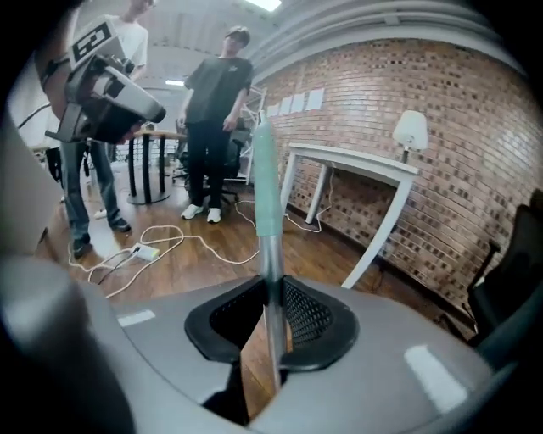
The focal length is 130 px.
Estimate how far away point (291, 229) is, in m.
1.269
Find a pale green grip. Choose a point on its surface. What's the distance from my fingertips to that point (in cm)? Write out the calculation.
Where the fingertips would meet: pixel (265, 272), depth ≈ 10.7 cm
Pale green grip: pixel (268, 214), depth ≈ 9.6 cm
Ahead = object depth - fingertip depth = 9.6 - 10.7 = -1.1 cm
Right of the fingertips ≈ 0.4 cm
Down from the fingertips ≈ -5.1 cm
Total distance = √(ahead² + right² + down²) = √((-1.1)² + 0.4² + (-5.1)²) = 5.2 cm
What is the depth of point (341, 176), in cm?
116.2
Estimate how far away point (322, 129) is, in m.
1.240
